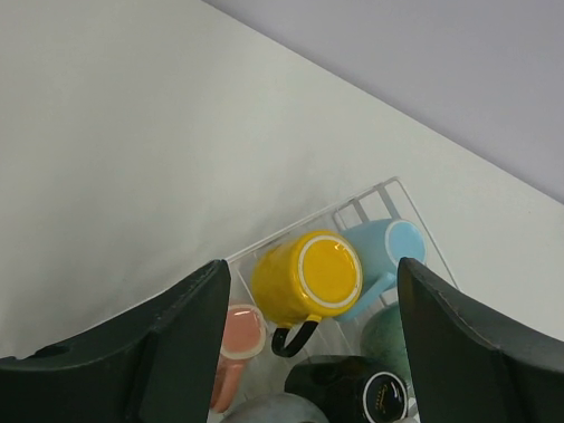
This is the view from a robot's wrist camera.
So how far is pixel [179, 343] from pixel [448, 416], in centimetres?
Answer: 6.2 centimetres
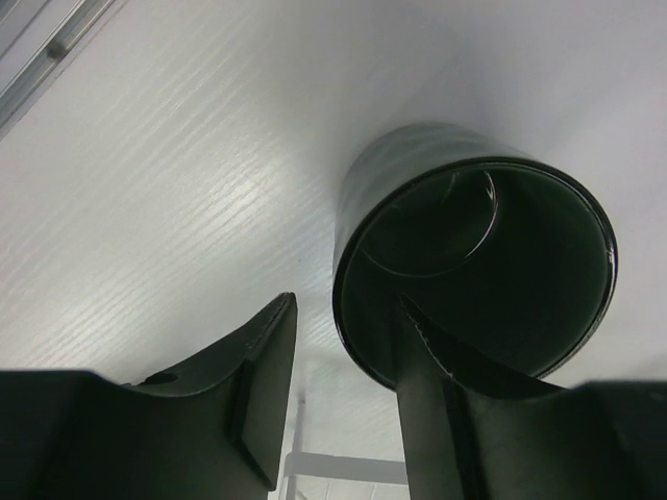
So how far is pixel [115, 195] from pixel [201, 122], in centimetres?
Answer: 5.9 centimetres
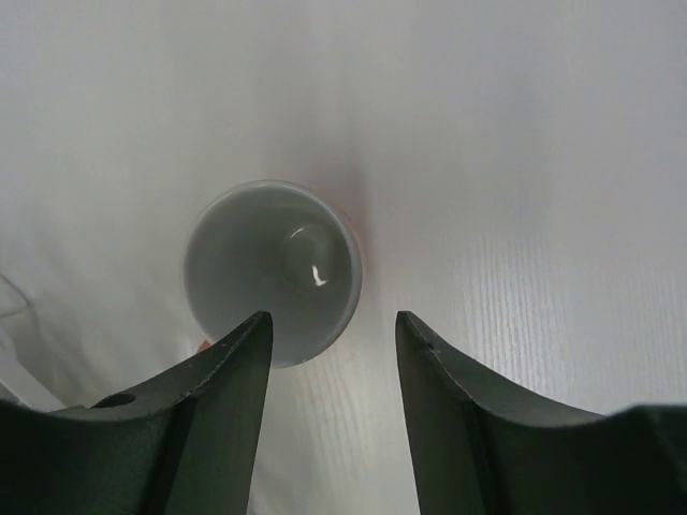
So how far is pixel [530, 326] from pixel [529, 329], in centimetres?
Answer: 0.2 centimetres
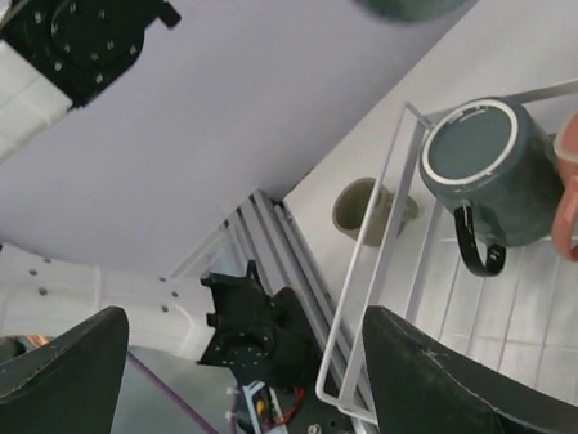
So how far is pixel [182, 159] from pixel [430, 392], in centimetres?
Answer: 66.5 centimetres
